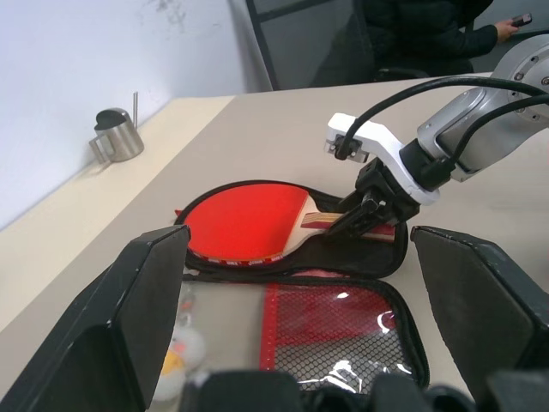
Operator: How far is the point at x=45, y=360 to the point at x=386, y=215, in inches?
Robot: 11.4
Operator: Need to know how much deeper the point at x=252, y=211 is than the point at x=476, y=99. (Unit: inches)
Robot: 6.6
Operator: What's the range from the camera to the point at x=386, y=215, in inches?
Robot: 12.1
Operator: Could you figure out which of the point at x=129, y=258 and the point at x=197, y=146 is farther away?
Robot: point at x=197, y=146
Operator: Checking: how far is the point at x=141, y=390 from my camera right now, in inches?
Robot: 2.7
